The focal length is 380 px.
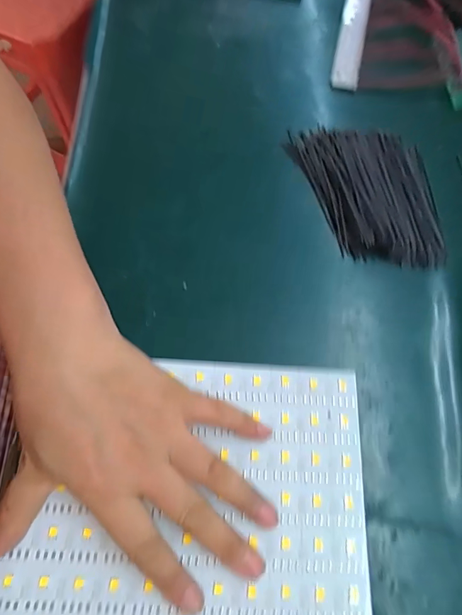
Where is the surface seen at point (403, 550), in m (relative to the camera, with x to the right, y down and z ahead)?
(0.102, 0.144, 0.227)

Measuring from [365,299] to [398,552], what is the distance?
0.163m

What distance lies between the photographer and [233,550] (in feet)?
0.702

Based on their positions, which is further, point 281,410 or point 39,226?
point 281,410

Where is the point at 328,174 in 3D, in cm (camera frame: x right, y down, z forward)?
(8.0, -11.0, 31.7)

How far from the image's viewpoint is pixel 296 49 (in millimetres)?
385

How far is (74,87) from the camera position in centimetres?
72.3

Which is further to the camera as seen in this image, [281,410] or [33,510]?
[281,410]

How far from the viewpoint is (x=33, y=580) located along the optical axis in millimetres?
214

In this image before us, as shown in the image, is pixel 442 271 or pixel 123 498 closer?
pixel 123 498

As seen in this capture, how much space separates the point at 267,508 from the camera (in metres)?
0.225

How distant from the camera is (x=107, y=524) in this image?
7.96 inches

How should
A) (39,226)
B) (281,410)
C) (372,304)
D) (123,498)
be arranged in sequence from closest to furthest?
(123,498) → (39,226) → (281,410) → (372,304)

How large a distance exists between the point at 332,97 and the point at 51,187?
271mm

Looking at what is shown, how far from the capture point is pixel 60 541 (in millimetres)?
222

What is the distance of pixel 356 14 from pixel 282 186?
225 mm

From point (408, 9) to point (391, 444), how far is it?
1.418 feet

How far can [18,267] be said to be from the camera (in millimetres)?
211

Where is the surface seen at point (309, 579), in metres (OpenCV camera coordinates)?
(0.045, 0.157, 0.221)

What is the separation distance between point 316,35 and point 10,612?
525 millimetres

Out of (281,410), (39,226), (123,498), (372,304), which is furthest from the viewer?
(372,304)

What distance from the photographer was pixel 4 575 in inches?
8.44
